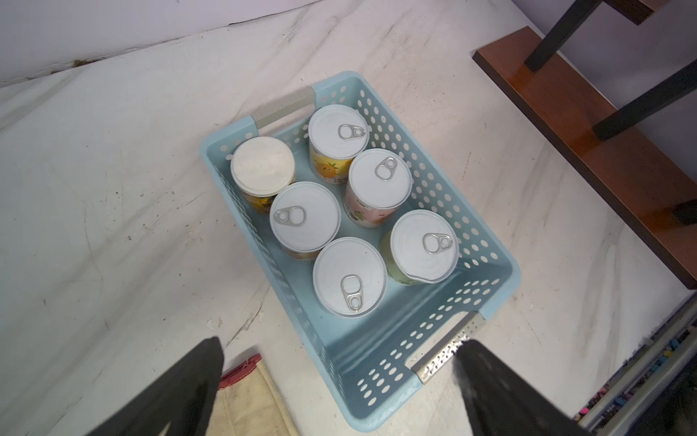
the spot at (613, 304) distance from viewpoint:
13.1 in
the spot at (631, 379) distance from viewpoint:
12.2 in
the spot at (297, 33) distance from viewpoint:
17.1 in
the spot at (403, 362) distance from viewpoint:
9.1 in
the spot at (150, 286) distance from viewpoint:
11.1 in
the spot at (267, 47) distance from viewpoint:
16.4 in
